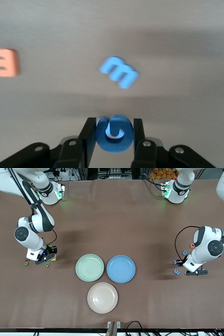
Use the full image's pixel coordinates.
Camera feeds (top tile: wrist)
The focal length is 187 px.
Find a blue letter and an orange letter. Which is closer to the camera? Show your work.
Blue letter: at (113, 134), depth ≈ 14.6 cm
Orange letter: at (6, 62), depth ≈ 21.0 cm
Depths: 14.6 < 21.0
Answer: blue letter
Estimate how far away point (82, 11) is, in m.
0.20
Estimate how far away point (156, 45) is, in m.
0.21
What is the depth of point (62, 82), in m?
0.22
